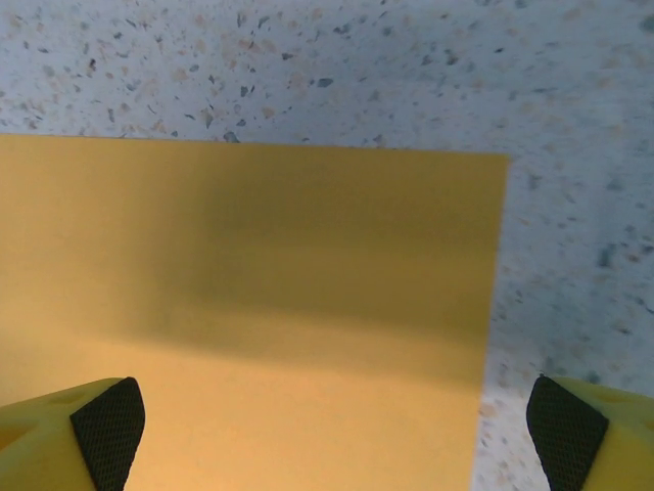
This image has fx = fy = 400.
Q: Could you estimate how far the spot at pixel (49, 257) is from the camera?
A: 12 centimeters
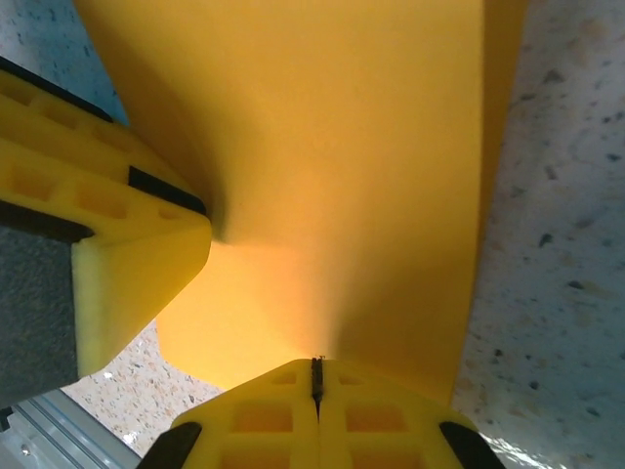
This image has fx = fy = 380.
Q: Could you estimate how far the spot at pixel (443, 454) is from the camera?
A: 5 centimeters
